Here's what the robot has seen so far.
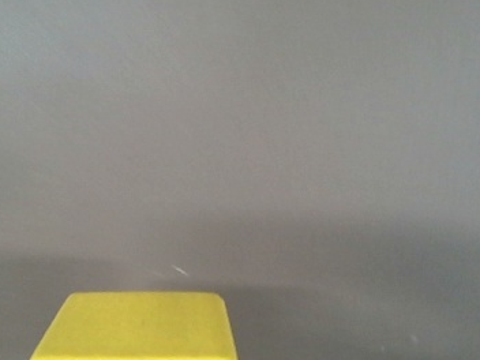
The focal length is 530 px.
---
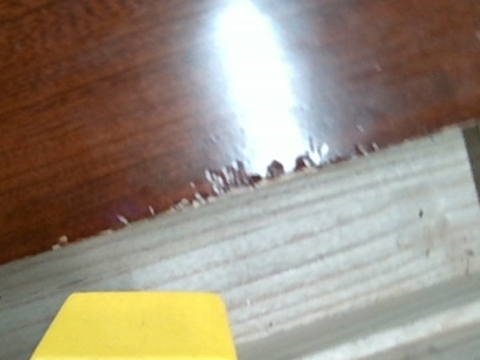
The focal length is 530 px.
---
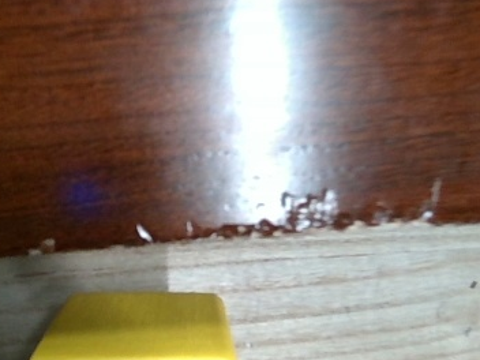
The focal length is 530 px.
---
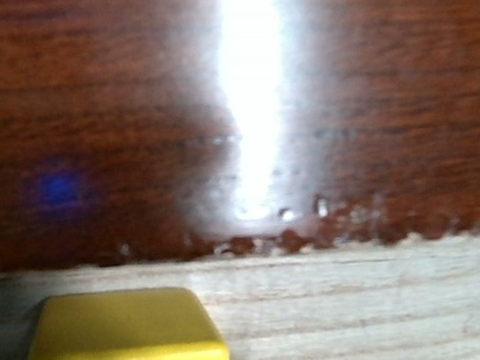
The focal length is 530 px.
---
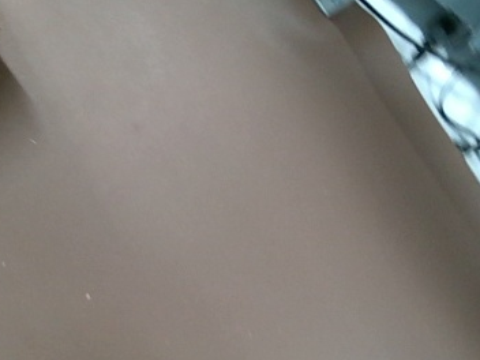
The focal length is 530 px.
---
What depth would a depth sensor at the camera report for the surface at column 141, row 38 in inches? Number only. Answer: 24.0
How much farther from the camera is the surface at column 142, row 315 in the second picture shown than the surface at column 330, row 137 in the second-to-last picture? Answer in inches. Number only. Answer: 2.1
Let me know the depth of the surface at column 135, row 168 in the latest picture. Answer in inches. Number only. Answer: 23.6
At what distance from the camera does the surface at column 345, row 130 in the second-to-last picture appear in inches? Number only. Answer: 3.6
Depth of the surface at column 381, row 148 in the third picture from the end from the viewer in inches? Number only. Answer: 5.1
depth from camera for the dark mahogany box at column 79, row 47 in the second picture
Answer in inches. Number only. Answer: 7.0
